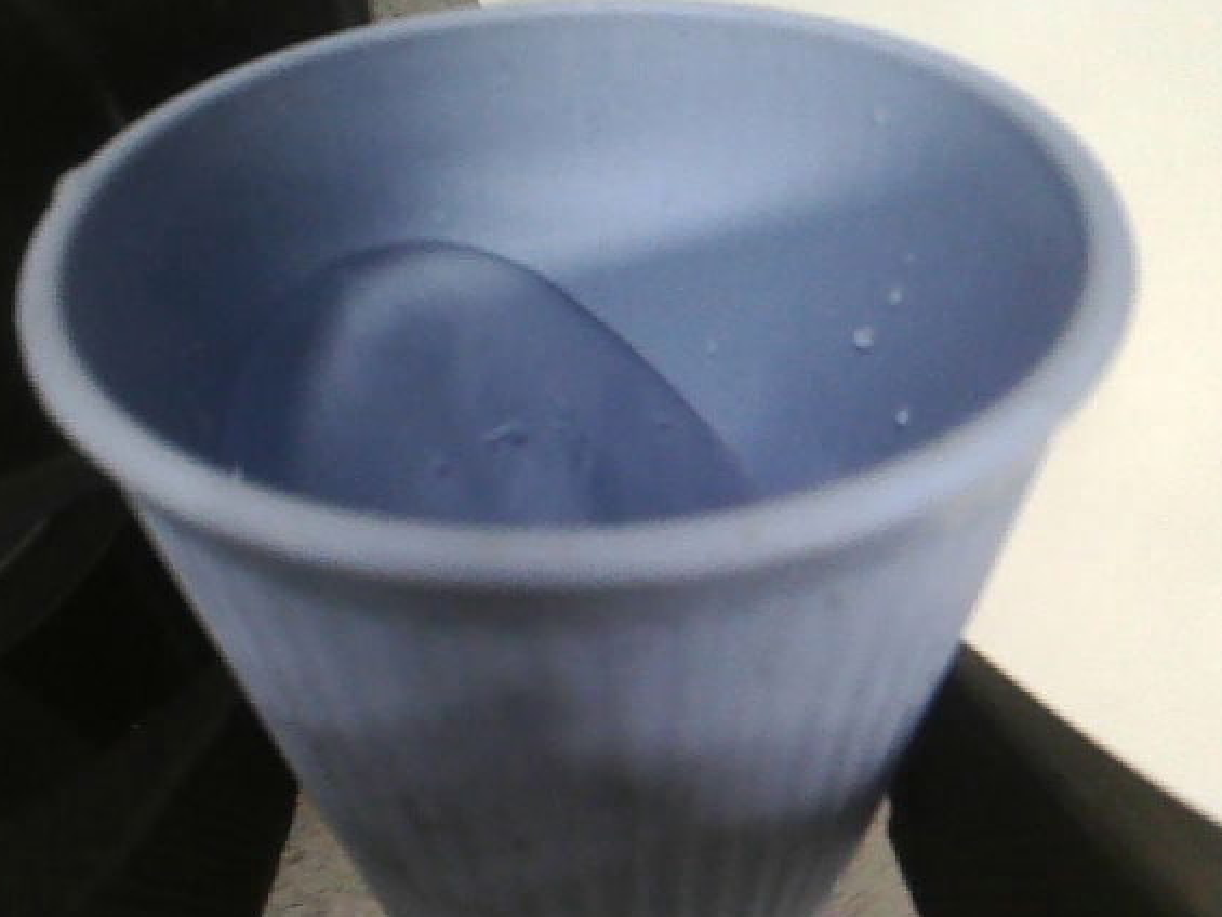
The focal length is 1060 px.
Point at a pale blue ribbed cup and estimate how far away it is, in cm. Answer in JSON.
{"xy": [585, 745], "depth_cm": 6.5}
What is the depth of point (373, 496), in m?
0.119
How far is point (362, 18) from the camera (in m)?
0.176
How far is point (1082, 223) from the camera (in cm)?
7.6
